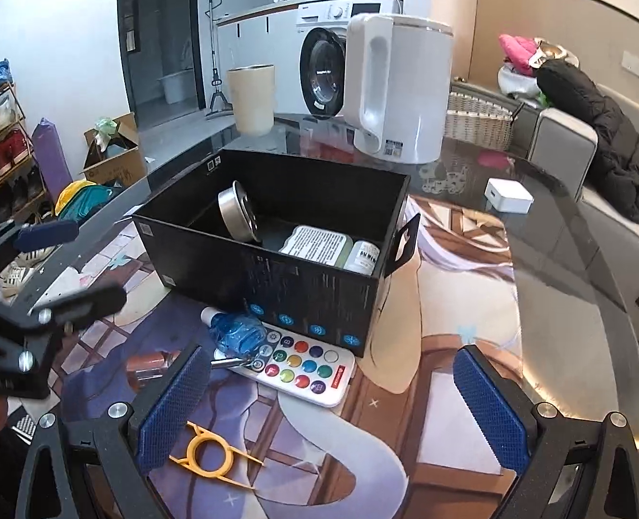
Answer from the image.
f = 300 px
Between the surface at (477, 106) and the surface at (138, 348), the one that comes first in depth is the surface at (138, 348).
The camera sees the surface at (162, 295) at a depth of 22.0 cm.
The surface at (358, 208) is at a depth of 24.5 cm.
